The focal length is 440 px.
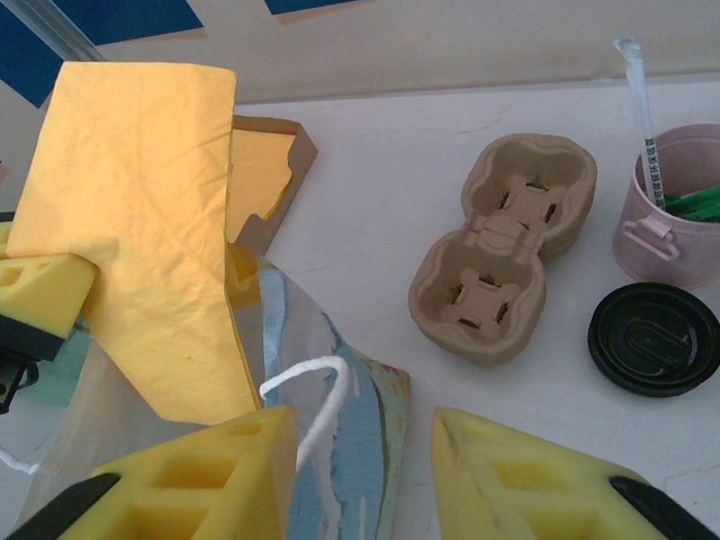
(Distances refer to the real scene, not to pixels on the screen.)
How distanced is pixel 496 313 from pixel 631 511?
1.160 feet

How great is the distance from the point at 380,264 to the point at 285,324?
303mm

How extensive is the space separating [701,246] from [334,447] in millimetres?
304

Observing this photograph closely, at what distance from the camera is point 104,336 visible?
0.738 ft

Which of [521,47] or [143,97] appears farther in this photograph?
[521,47]

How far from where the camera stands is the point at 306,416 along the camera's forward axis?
0.730 ft

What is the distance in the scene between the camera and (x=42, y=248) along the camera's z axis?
0.199m

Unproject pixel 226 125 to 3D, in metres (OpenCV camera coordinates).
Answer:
(-0.056, -0.062, 0.187)

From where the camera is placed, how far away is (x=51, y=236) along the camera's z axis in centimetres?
19.8

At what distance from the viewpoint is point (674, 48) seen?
1.618 feet

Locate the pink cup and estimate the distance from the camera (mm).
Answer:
(658,225), 327 mm

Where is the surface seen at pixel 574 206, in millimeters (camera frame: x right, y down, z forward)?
(184, -54, 373)

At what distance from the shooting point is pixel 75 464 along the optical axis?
22.9 cm

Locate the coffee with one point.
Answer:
(653, 338)

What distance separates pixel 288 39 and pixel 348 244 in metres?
0.327

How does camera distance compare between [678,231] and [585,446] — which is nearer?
[678,231]

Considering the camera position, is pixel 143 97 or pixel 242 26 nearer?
pixel 143 97

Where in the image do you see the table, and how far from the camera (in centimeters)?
[383,191], 56.3 centimeters

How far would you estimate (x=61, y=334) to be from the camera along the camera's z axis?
0.203 metres

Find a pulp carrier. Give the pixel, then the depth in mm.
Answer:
(501,264), 394 mm

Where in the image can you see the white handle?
(341, 383)

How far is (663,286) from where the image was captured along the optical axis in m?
0.361
